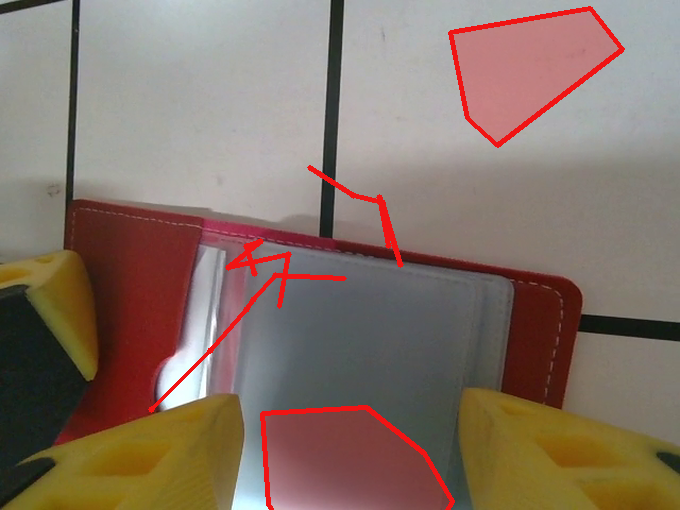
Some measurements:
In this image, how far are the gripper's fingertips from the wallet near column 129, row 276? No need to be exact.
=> 3 inches
